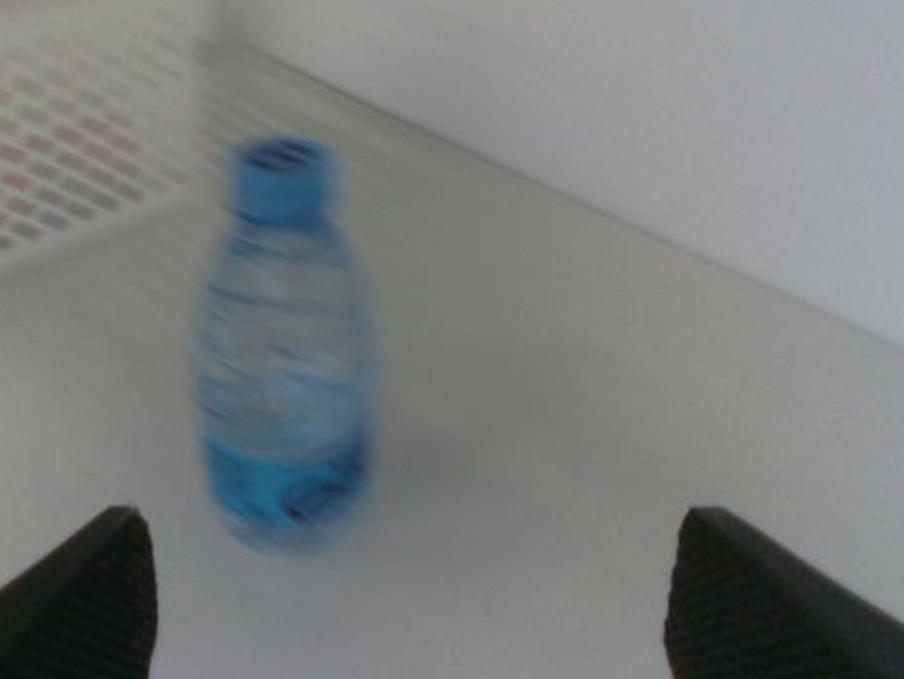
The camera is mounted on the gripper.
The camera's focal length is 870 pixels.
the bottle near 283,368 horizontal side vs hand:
left
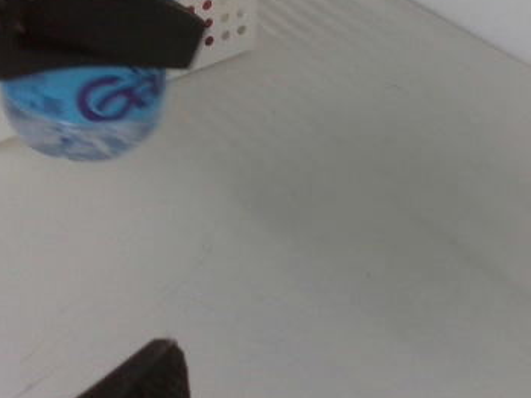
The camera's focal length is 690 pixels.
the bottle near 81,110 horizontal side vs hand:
left
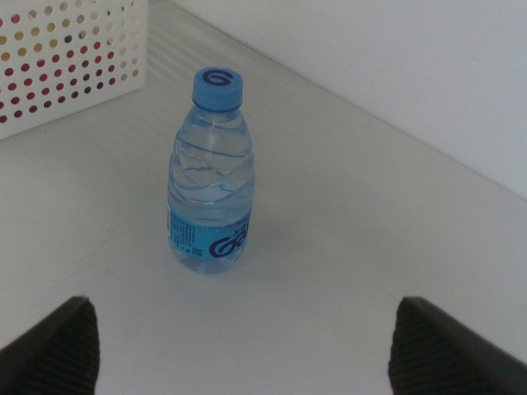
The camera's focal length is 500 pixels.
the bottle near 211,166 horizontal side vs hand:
left
